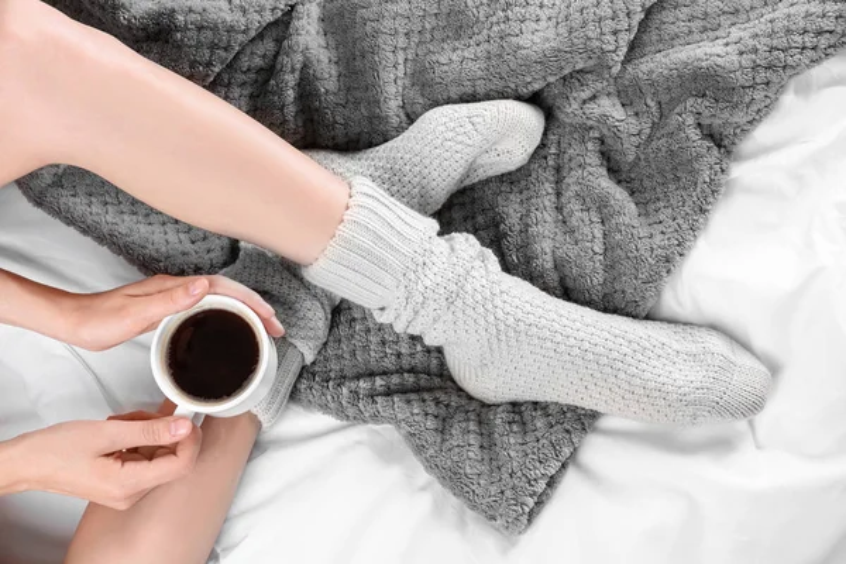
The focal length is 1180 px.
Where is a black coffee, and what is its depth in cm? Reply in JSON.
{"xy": [213, 354], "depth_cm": 86.2}
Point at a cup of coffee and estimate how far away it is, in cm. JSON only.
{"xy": [213, 358], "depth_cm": 86.2}
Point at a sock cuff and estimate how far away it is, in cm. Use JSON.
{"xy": [371, 247], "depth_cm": 85.4}
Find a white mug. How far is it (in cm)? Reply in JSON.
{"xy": [224, 403], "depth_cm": 83.7}
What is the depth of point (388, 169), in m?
0.93
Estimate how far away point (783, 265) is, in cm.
87.1
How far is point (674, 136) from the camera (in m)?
0.91
